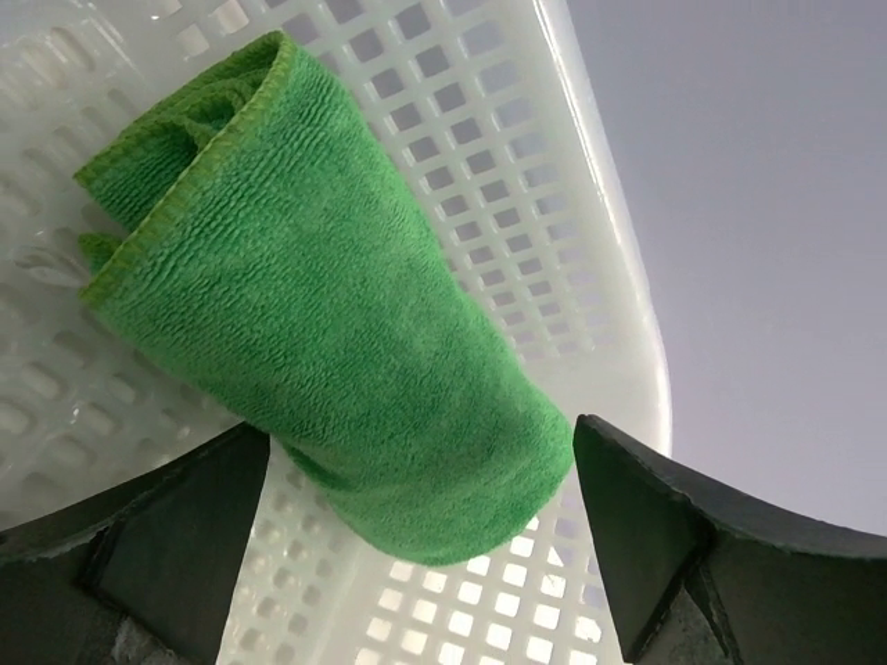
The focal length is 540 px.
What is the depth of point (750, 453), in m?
0.26
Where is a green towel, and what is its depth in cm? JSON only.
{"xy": [279, 276], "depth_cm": 10.2}
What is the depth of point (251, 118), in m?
0.10
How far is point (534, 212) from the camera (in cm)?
15.8
